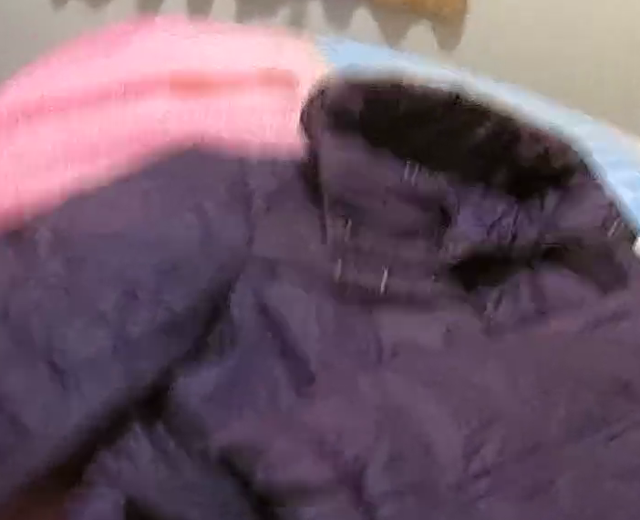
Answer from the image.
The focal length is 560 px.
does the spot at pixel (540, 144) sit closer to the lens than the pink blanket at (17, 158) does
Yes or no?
no
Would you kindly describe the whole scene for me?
A dark purple, padded-looking garment with a dark opening at its collar fills most of the view. Behind it are a soft pink item and something light blue, against a greyish background with a bit of a brown object at the top. The picture is rather blurry.
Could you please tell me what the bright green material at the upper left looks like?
The material at the upper left is actually pink rather than bright green, and it looks soft.
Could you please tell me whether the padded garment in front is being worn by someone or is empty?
The garment is empty, with nobody wearing it.
